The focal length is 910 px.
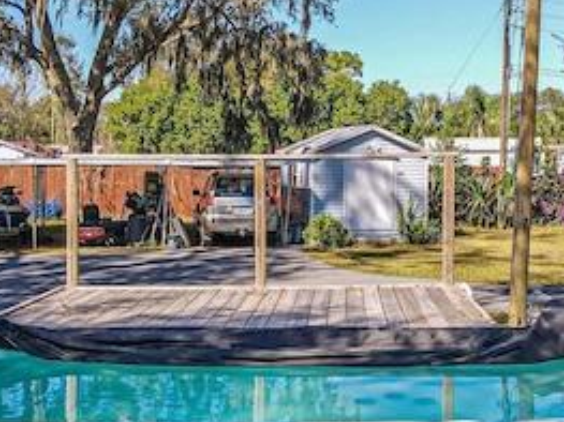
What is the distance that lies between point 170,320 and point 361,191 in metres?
13.1

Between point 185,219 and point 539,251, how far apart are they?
453 inches

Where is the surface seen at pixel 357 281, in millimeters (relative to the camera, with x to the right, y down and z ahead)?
(1171, 1080, 13986)

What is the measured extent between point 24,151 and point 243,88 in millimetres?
10696

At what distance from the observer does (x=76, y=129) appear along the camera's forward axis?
20194 millimetres

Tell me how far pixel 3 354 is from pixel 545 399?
3.54 meters

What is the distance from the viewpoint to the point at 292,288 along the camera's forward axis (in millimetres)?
11361

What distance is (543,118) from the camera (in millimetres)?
31298

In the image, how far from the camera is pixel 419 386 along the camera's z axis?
19.2ft

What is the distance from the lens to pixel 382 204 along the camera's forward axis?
2184 cm

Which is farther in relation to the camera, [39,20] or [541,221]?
[541,221]

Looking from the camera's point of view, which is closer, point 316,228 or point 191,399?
point 191,399

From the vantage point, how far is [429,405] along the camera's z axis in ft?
18.2

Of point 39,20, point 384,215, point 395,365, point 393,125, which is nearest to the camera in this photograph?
point 395,365

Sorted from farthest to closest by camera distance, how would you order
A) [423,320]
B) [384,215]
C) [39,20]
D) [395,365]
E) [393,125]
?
[393,125]
[384,215]
[39,20]
[423,320]
[395,365]

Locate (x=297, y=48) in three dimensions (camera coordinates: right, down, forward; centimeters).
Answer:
(36, -370, 2047)

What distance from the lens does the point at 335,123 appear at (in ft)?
131

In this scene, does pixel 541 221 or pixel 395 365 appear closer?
pixel 395 365

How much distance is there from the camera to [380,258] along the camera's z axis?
59.7 ft

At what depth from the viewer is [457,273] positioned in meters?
15.6

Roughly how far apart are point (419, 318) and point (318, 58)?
13032 millimetres

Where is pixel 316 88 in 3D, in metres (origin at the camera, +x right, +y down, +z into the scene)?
(0.83, -2.88, 21.22)

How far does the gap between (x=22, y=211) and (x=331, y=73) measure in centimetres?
3355
